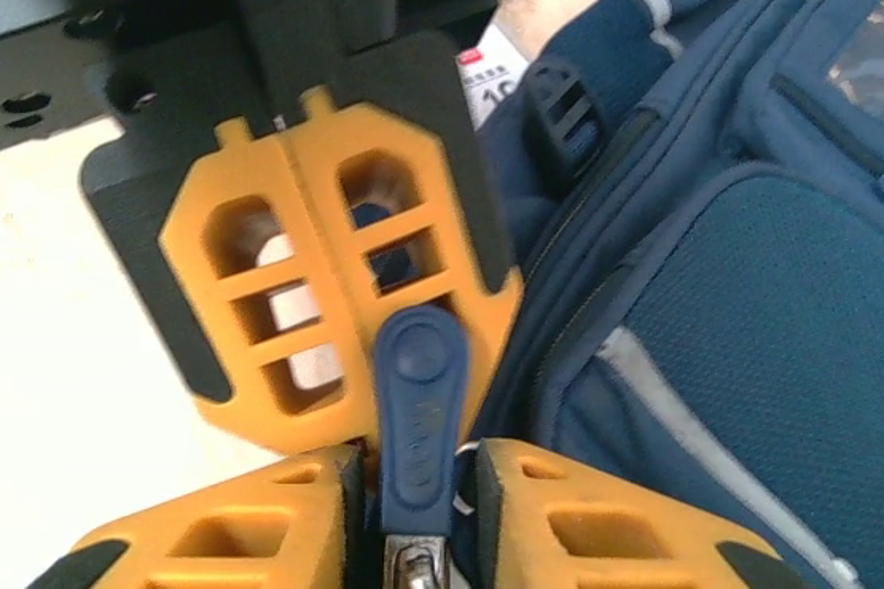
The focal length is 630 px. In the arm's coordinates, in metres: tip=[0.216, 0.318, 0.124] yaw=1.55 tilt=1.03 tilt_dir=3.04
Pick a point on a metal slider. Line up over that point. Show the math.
Metal slider: at (421, 585)
Where the gripper would land: (371, 550)
Gap right in the image ≈ -0.001 m
Gap up in the image ≈ -0.015 m
Image right, in the arm's axes = (cos(yaw), sin(yaw)) = (cos(1.55), sin(1.55)) = (0.021, 1.000)
Image up, in the arm's axes = (-sin(yaw), cos(yaw)) = (-1.000, 0.021)
Move = gap right × image right + gap up × image up = -0.001 × (0.021, 1.000) + (-0.015) × (-1.000, 0.021) = (0.015, -0.001) m
New position = tip + move = (0.216, 0.318) + (0.015, -0.001) = (0.231, 0.317) m
Distance to move = √(0.015² + (-0.001)²) = 0.015 m
Lined up already (within 0.02 m)? 0.015 < 0.02, so yes
